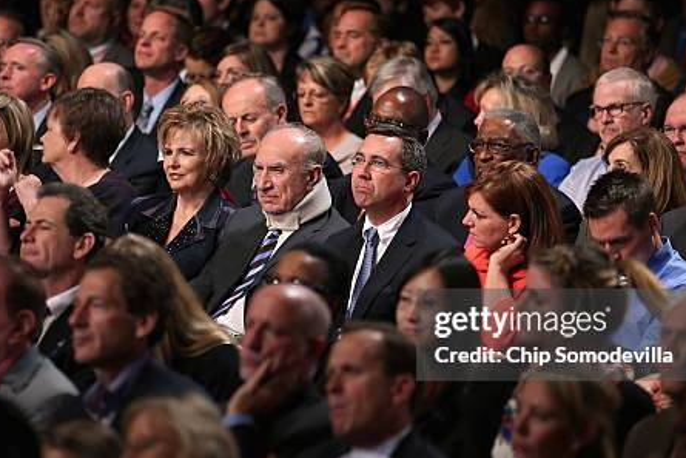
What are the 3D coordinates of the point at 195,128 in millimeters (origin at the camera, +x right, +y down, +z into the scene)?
(-592, -401, 16155)

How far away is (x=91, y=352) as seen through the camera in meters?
11.4

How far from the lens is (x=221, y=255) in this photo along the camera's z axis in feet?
51.0

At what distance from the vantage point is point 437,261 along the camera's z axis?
12259 millimetres

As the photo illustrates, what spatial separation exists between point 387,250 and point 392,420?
4.39 meters

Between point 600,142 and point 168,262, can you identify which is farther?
point 600,142

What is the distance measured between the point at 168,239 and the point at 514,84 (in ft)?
9.48

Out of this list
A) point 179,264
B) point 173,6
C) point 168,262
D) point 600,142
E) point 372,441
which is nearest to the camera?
point 372,441

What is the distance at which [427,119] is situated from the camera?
59.9 feet

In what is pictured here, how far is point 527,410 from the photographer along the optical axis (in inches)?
399

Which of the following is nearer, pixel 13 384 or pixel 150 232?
pixel 13 384

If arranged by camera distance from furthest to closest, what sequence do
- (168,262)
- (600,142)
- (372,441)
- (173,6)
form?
(173,6), (600,142), (168,262), (372,441)

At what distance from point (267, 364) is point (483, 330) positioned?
1.12 meters

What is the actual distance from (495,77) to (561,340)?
23.2 feet

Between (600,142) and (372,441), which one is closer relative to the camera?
(372,441)

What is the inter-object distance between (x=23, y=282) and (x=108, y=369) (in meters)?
0.57

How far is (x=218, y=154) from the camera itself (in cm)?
1611

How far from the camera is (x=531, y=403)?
1016 centimetres

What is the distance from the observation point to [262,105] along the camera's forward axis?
18109 mm

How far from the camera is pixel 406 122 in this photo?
17407mm

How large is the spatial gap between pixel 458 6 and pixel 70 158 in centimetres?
766

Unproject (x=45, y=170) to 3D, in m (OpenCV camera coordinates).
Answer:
(-1.23, -0.24, 16.70)

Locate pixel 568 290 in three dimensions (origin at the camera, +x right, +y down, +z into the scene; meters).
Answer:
(0.66, 0.18, 11.75)
